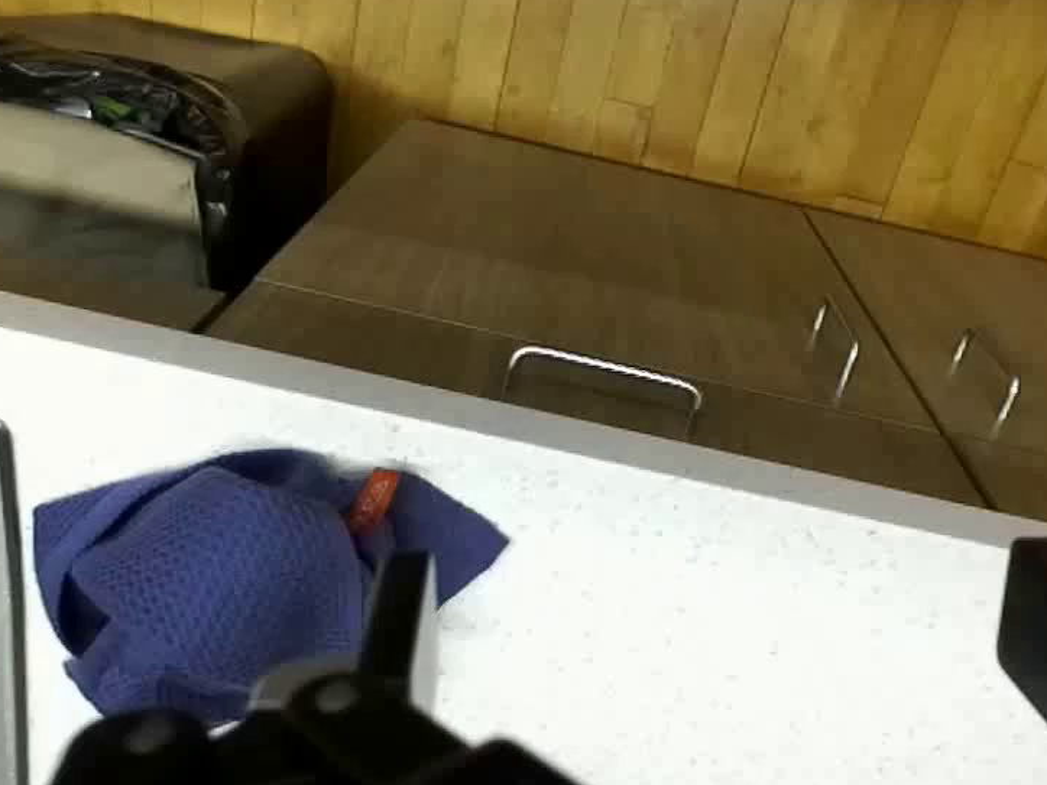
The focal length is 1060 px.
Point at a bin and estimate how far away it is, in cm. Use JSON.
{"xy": [288, 119], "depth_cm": 93.7}
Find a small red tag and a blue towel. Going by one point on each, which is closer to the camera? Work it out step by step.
Small red tag: pixel (373, 500), depth: about 44.4 cm
Blue towel: pixel (207, 578), depth: about 40.0 cm
Compare the depths: 40.0 < 44.4
Closer to the camera: blue towel
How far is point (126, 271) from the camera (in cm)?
79.3
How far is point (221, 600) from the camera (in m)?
0.401
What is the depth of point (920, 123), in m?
1.113
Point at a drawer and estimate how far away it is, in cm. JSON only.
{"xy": [427, 341], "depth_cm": 57.8}
